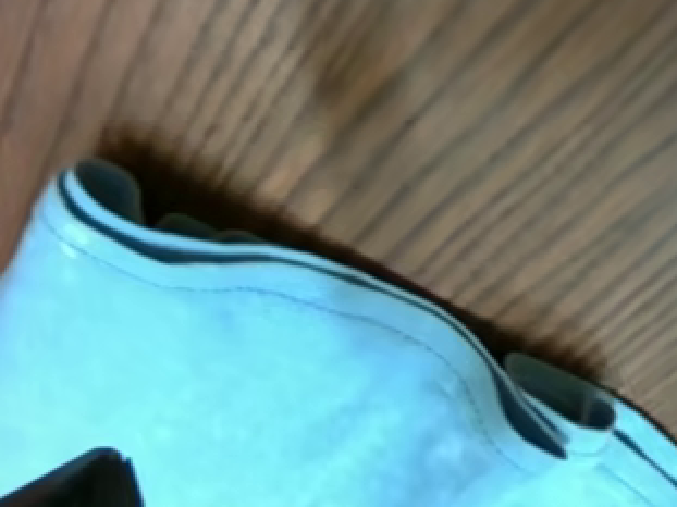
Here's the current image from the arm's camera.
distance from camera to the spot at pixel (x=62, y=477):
88 millimetres.
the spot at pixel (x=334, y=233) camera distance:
172 millimetres.
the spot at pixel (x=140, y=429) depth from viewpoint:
215 millimetres.
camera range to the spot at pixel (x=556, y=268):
162 millimetres.
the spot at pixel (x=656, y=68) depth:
132 millimetres.
